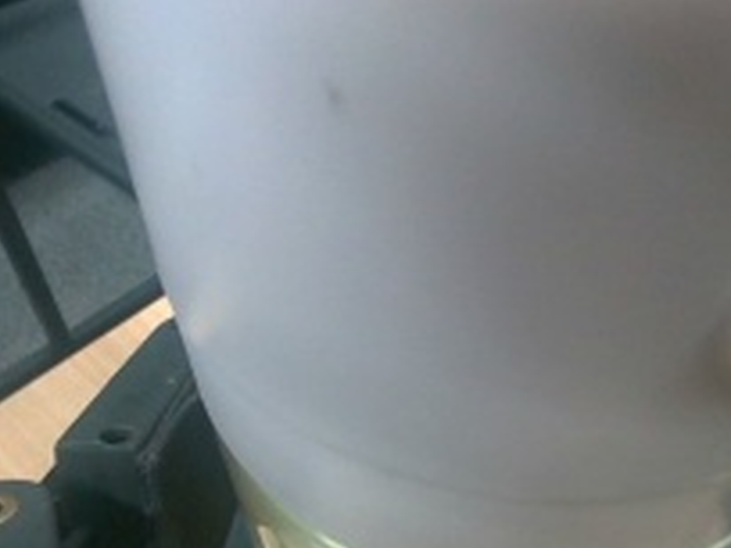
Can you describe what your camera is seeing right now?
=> A large, smooth, rounded object with a cloudy greyish surface fills most of my view, and it has a shiny greenish-gold edge near the bottom. At the lower left there is a dark mechanical part with a hole in it, which looks like part of my gripper. Behind it on the left are a light wood-toned surface, dark bars and a speckled grey area.
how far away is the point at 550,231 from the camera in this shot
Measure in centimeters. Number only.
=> 4.1
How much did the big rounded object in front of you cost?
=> I can't tell what it cost just from looking at it.
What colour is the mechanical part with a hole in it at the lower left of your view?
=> It is black or very dark grey.
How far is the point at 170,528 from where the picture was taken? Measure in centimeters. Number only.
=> 7.4
